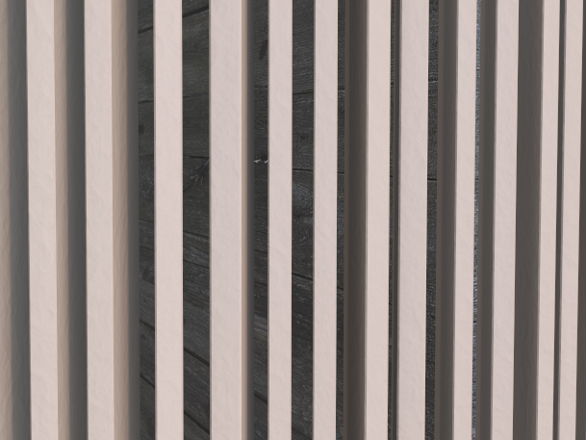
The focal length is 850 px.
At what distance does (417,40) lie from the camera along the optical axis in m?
0.47

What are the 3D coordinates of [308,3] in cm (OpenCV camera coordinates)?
(3, -39, 152)

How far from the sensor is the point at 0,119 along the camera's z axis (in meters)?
0.39

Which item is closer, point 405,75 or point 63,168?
point 63,168

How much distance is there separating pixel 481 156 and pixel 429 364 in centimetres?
73

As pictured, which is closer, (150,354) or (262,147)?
(262,147)

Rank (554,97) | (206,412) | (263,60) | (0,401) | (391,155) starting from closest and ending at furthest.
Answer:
1. (0,401)
2. (554,97)
3. (391,155)
4. (263,60)
5. (206,412)

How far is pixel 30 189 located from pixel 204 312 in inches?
66.5

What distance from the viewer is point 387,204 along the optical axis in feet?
1.54

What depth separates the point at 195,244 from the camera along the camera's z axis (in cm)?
210

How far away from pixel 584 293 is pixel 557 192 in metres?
0.08

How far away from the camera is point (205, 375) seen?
2.07 m

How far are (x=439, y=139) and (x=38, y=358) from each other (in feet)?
0.93

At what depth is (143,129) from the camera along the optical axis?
8.04ft

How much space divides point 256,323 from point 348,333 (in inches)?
50.4

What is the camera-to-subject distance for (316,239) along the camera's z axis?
1.50 feet

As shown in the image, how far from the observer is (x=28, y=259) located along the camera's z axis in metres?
0.43

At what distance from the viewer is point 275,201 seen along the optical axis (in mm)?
445

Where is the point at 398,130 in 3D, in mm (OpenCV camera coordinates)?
(61, -51, 484)

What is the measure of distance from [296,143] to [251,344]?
44.2 inches

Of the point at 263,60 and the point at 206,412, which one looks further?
the point at 206,412

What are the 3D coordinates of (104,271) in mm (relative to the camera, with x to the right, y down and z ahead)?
(-88, 24, 407)

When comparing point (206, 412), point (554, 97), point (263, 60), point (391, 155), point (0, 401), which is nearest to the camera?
point (0, 401)
